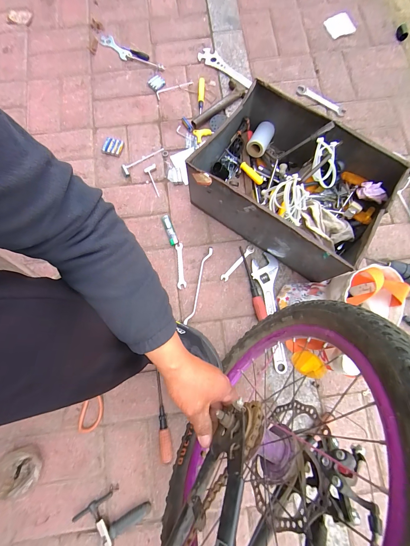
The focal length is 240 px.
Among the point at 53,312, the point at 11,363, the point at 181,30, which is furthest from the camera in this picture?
the point at 181,30

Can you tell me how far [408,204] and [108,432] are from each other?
93.9 cm

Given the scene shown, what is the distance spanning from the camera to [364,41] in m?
0.738

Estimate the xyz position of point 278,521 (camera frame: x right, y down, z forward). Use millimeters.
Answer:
(90, 305, 299)

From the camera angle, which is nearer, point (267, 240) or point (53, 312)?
point (53, 312)

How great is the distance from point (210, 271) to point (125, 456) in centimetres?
46.6

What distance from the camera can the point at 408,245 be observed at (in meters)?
0.628

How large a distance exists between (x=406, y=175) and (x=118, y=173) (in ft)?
2.300

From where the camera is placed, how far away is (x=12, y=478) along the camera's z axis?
51.6cm

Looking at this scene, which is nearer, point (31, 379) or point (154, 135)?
point (31, 379)

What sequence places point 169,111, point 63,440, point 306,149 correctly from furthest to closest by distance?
point 169,111 → point 306,149 → point 63,440

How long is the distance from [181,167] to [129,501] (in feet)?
2.672

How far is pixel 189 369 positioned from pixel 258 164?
567 millimetres

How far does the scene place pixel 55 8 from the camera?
0.791m

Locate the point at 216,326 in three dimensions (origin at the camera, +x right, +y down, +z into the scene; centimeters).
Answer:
(2.9, 13.0, 59.0)

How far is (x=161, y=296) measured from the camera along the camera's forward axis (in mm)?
329

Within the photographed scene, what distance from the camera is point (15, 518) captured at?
0.513 m

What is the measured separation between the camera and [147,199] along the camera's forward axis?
26.33 inches

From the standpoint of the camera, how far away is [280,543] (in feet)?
1.653

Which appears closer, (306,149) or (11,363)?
(11,363)

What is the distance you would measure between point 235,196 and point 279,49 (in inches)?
25.58

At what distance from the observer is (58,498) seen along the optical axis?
0.523m

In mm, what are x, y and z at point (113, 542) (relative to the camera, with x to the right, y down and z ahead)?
(-183, 543, 492)
